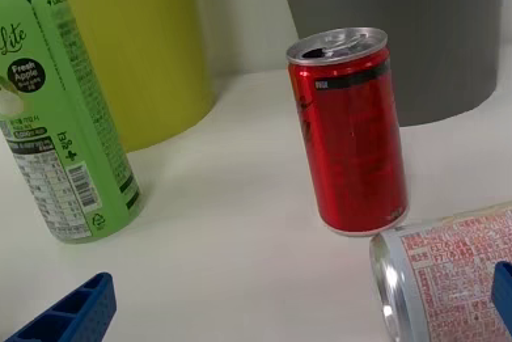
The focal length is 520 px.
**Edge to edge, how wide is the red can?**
Around 5.0 centimetres

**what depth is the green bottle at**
Around 28.6 centimetres

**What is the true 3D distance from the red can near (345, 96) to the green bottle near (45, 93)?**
Around 16.9 centimetres

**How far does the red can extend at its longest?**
Around 11.3 centimetres

